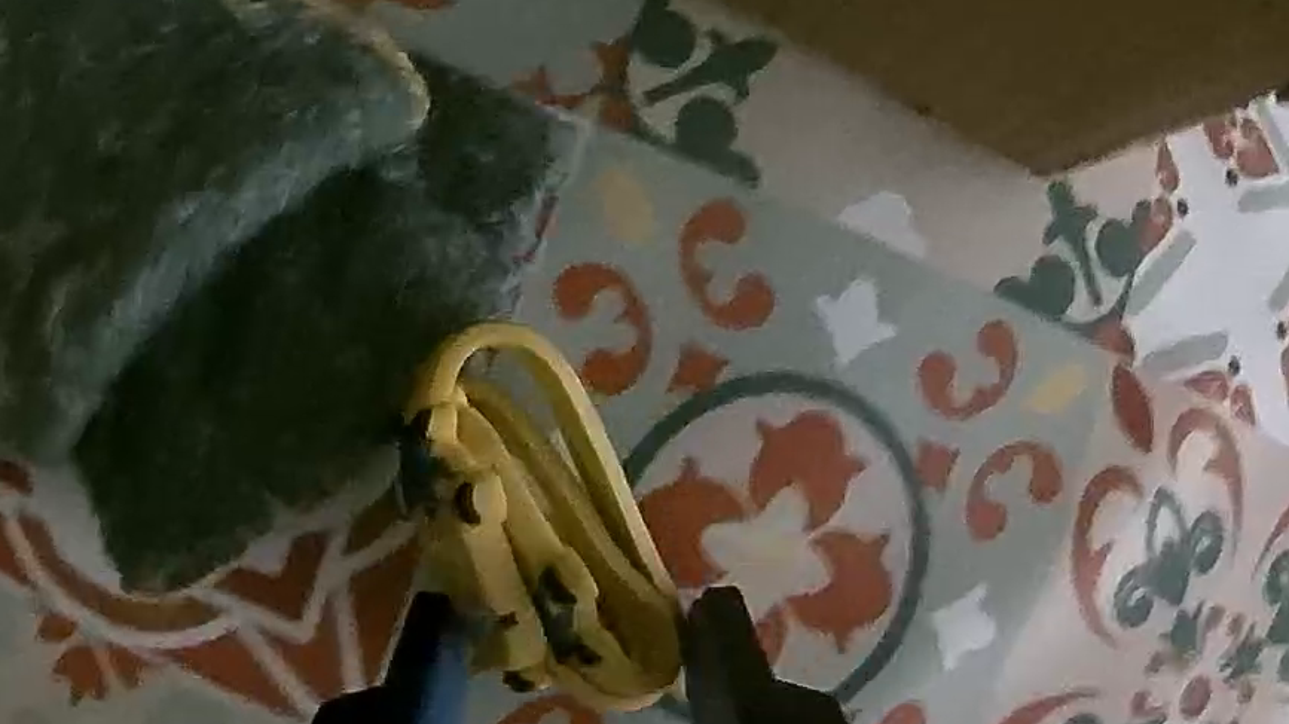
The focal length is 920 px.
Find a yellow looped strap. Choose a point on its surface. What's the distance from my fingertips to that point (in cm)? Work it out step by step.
Where the fingertips would meet: at (580, 634), depth ≈ 12.9 cm
Yellow looped strap: at (538, 535), depth ≈ 11.4 cm
Ahead = object depth - fingertip depth = 11.4 - 12.9 = -1.5 cm
Right of the fingertips ≈ -0.5 cm
Down from the fingertips ≈ -1.7 cm
Total distance = √(ahead² + right² + down²) = √((-1.5)² + (-0.5)² + (-1.7)²) = 2.3 cm
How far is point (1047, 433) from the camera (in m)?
0.13
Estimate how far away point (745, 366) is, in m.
0.13
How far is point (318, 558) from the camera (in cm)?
13.0
